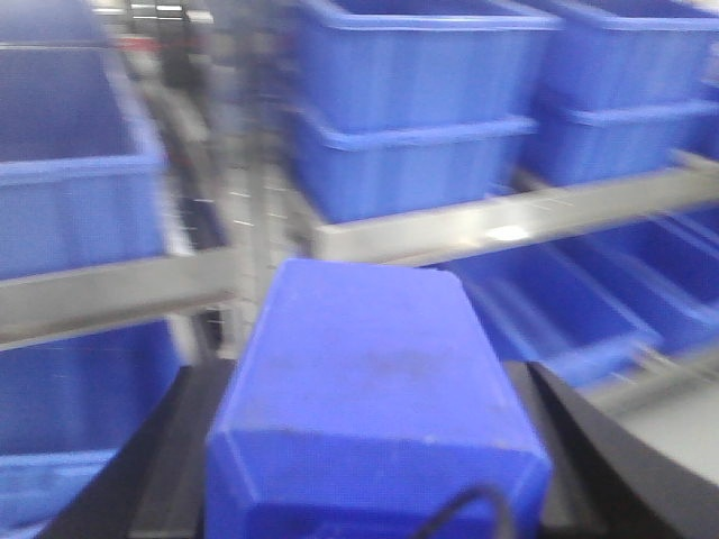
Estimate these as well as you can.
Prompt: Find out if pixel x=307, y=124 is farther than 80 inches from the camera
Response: no

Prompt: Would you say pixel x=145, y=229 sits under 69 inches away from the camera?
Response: yes

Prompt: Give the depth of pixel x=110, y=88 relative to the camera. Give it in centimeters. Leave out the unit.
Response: 93.0

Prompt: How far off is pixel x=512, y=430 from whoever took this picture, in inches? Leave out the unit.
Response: 2.9

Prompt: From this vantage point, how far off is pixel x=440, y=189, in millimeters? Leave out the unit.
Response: 924

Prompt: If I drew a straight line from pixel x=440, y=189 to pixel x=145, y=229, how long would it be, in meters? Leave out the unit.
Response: 0.466

